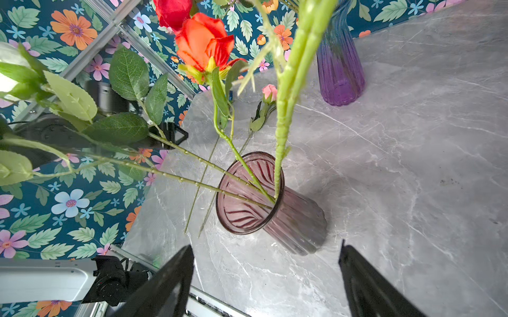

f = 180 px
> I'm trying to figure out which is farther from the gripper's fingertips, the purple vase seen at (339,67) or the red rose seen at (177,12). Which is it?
purple vase
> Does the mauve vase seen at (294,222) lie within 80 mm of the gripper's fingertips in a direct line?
No
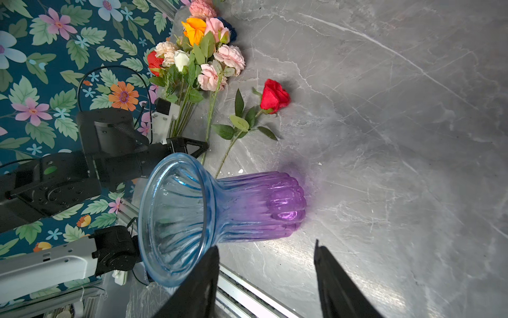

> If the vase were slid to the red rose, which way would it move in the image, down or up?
up
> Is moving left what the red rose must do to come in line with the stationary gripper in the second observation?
Yes
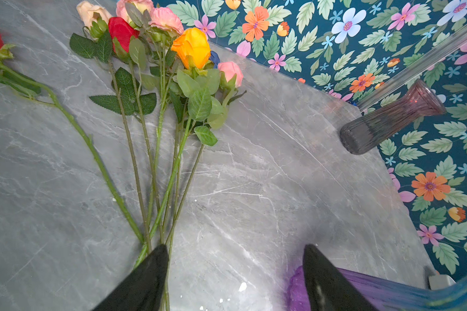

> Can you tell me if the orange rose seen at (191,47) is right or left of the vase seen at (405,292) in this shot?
left
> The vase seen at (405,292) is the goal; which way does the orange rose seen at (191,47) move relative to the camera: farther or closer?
closer
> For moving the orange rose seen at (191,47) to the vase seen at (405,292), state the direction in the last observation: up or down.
down
